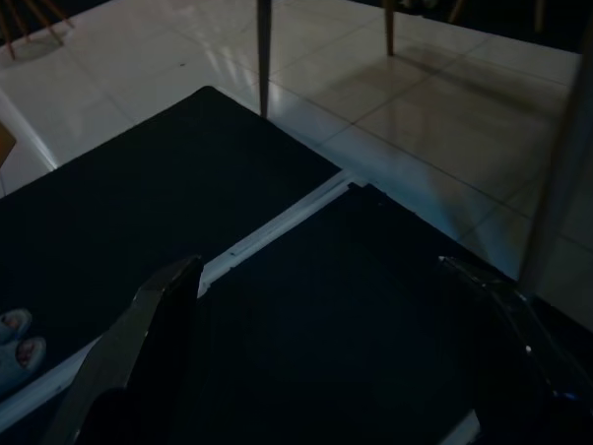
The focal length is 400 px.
From where the picture was taken, pixel <253, 256> is about 82.4 centimeters away.
Given pixel <362, 210> and pixel <545, 233>, the farther one from the lens is pixel <362, 210>.
Seen from the camera, pixel <407, 172> lies at a depth of 93.8 centimeters.
